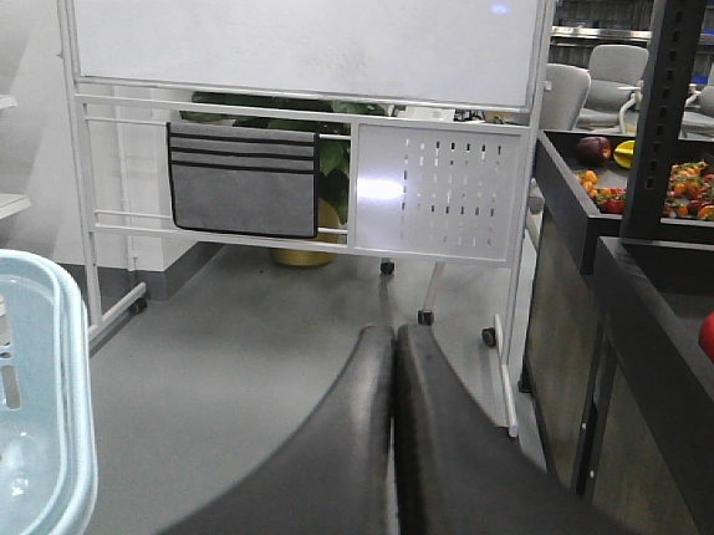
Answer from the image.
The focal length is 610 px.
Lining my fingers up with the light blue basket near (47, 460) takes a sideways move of 19.0 cm to the left.
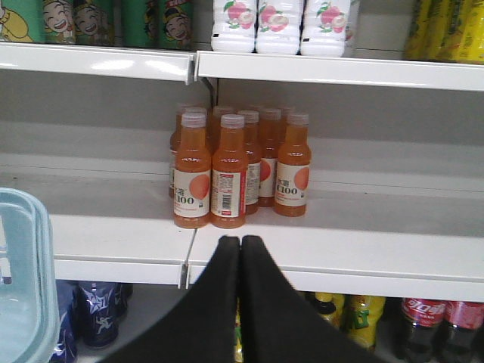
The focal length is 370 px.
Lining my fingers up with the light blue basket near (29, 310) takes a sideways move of 18.6 cm to the left.
